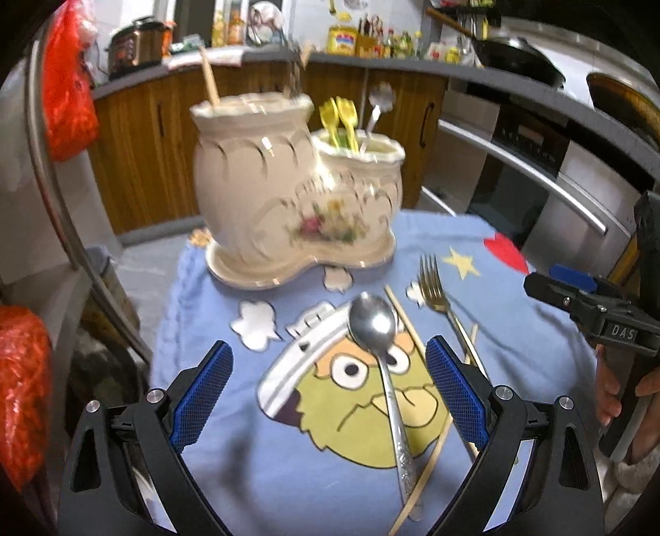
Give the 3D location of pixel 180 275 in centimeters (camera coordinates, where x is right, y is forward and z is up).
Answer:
(-14.3, 21.2, -0.3)

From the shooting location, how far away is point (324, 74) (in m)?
0.790

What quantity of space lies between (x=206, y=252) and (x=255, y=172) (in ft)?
0.374

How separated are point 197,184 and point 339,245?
0.125 meters

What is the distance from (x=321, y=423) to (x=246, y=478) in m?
0.062

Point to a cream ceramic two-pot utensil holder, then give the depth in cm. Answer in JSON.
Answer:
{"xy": [289, 198], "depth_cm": 16.1}

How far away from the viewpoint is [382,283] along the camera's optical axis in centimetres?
24.4

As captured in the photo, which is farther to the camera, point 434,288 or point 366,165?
point 434,288

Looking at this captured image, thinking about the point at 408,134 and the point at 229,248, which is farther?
the point at 408,134

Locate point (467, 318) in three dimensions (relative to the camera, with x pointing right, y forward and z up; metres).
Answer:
(0.132, 0.218, -0.045)

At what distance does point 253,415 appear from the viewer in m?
0.142

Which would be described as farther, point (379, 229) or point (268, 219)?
point (379, 229)

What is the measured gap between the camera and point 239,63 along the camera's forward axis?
62.5 centimetres

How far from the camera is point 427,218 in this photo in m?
0.337

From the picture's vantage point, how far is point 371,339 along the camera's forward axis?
0.187 metres

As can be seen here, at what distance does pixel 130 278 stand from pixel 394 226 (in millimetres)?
1088

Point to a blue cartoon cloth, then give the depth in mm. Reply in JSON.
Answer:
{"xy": [289, 474], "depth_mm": 116}

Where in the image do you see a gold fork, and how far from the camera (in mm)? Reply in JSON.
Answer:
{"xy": [437, 297], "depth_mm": 232}

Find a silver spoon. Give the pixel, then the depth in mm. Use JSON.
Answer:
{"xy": [380, 351], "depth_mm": 184}

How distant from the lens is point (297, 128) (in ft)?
0.469

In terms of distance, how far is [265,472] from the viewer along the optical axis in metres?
0.115
